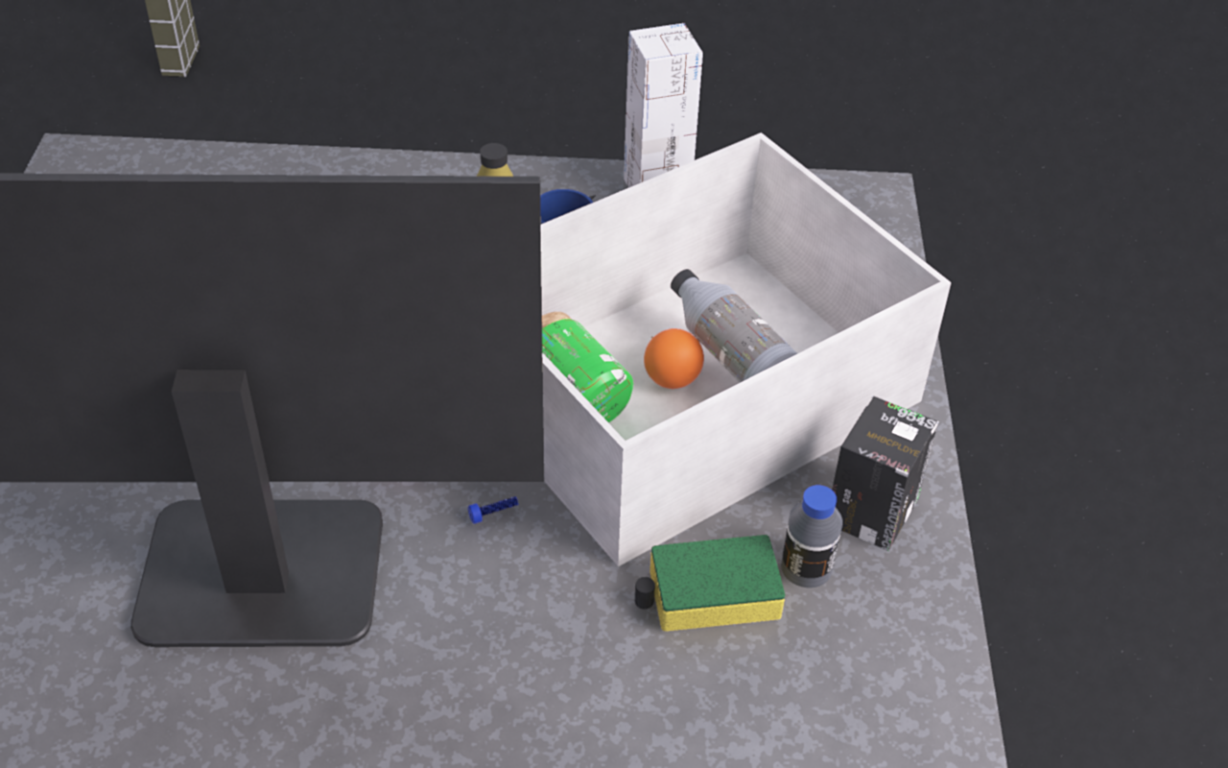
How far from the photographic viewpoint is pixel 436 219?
109.8cm

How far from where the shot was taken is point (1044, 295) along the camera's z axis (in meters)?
2.712

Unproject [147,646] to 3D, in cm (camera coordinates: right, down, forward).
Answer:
(-42.6, 24.0, 134.5)

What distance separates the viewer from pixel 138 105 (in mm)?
3059

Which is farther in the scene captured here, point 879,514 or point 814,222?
point 814,222

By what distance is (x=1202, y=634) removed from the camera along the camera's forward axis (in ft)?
7.180

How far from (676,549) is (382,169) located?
718mm

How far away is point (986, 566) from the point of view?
2.267 meters

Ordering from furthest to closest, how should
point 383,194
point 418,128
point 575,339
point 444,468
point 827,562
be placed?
point 418,128 → point 575,339 → point 827,562 → point 444,468 → point 383,194

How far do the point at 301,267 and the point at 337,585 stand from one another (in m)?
0.380

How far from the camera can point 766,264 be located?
172.5cm

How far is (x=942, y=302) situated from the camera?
1.484m

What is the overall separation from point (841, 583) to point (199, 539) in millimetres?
621

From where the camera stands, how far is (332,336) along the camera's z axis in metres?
1.181

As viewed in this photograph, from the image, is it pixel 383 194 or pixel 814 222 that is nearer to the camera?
pixel 383 194

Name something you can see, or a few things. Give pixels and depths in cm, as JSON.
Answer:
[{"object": "cap", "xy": [645, 592], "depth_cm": 136.9}, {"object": "box", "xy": [882, 470], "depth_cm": 137.6}]

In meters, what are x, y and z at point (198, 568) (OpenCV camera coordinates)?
(-0.394, 0.175, 1.396)

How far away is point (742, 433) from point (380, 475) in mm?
347
